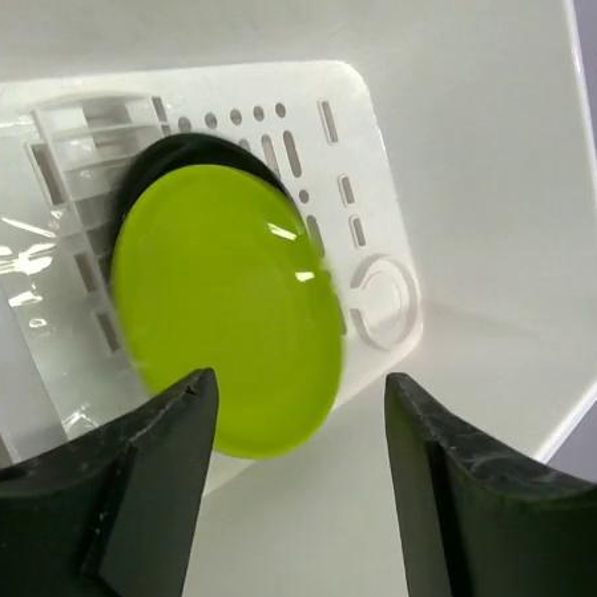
[request] To center the gripper on the lime green plate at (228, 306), go left or right?
[reply] left
[request] Along the approach direction, how far must the gripper still advance to reach the lime green plate (cm)? Roughly is fine. Number only.
[reply] 10
